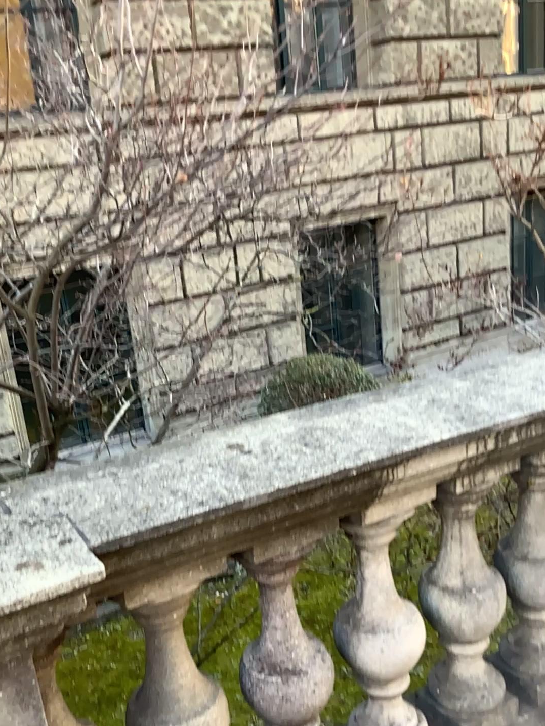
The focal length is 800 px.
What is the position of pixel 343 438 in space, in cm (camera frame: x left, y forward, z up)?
(-13, 152, -14)

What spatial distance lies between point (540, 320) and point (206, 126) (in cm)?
165

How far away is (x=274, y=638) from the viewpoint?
1646mm

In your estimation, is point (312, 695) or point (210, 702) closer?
point (210, 702)

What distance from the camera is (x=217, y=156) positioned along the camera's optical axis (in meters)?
1.86

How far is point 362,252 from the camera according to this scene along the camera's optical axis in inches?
93.8

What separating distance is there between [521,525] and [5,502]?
1282mm

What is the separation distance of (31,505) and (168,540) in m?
0.23

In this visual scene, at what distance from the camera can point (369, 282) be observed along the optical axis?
7.91 ft

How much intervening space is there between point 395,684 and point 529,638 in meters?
0.42

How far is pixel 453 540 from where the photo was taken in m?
1.92

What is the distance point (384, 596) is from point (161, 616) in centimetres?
56

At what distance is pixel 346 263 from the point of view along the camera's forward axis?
240 centimetres

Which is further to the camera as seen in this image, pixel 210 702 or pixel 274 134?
pixel 274 134

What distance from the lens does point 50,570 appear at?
43.3 inches

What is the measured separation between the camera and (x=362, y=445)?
1.49 metres

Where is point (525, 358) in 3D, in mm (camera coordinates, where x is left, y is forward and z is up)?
(-610, 1964, 11)

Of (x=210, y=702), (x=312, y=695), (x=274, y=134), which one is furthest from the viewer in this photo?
(x=274, y=134)

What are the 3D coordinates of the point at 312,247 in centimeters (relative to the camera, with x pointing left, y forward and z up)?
(-12, 236, 33)

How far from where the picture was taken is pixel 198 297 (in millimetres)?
1782

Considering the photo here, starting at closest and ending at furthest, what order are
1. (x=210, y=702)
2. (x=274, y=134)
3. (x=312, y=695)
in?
(x=210, y=702) < (x=312, y=695) < (x=274, y=134)

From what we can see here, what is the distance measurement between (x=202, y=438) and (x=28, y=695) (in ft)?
1.87
